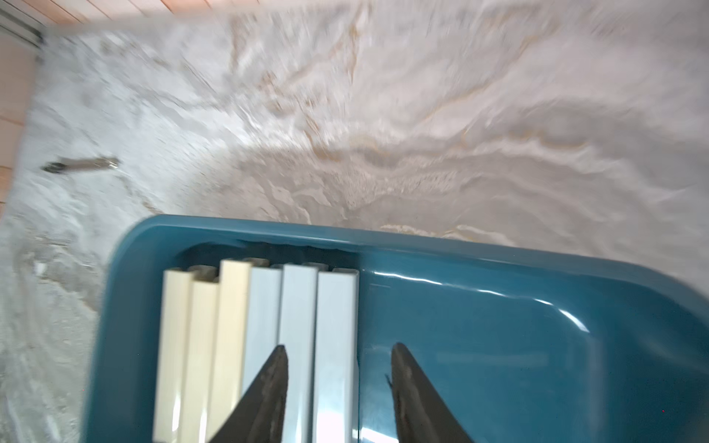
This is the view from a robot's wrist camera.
I want to know how far the point at (56,278) is from the camera. Answer in a sentence.
=> I'd say 31.3 centimeters.
For this image, determine the depth of the point at (402,376). Tell me briefly.
=> Approximately 7.8 centimeters.
So how far away from us is the point at (540,396) in this picture? Answer in a sentence.
=> It's roughly 16.0 centimeters from the lens.
depth from camera for the point at (82,250)
Tell me briefly.
=> Maybe 30.4 centimeters.
Does the point at (431,341) sit beyond the 30 centimeters mark from the camera? Reply YES or NO.
=> NO
camera to the point at (461,381) distance pls
Tell me briefly.
=> Estimated at 17.4 centimeters.
Let me know the depth of the point at (235,45). Tell me briefly.
=> Around 26.6 centimeters.
Estimate the true distance between the point at (235,45) and the point at (431,341). Tell me briefly.
=> Around 32.4 centimeters, point to point.
